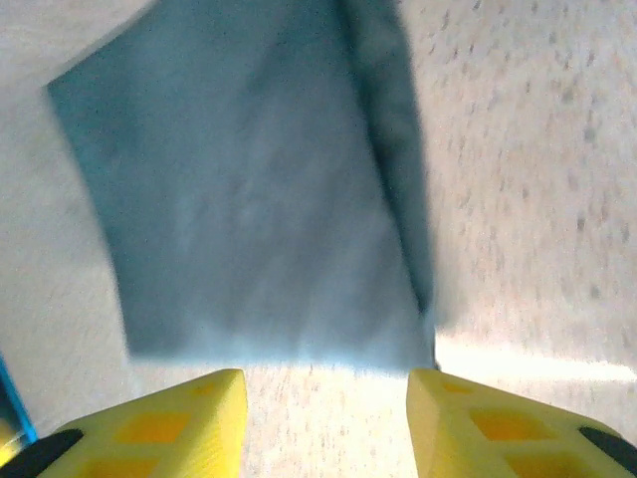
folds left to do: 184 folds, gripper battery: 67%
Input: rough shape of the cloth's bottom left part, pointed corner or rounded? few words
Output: A pointed corner
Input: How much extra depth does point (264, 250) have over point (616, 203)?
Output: It's 6.2 centimetres farther away.
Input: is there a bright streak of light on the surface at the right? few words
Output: Yes, there is
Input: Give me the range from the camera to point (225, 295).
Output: 23.4 centimetres or so.
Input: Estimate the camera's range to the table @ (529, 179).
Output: 16.7 centimetres, roughly.
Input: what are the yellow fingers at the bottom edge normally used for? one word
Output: Gripping
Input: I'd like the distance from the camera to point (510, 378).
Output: About 19.8 centimetres.
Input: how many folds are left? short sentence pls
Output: There are 184 folds left to do.
